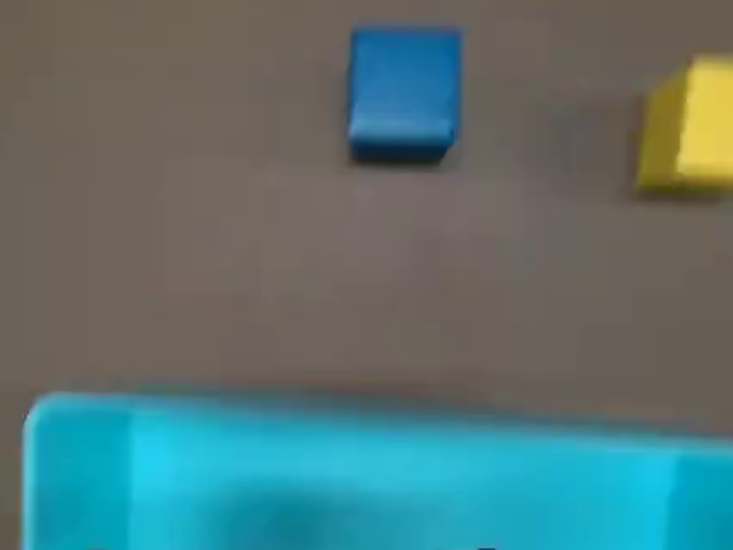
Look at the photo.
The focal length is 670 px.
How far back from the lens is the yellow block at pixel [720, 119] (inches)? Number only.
11.6
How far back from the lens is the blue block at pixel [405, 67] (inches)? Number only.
11.6
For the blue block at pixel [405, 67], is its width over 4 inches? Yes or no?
no
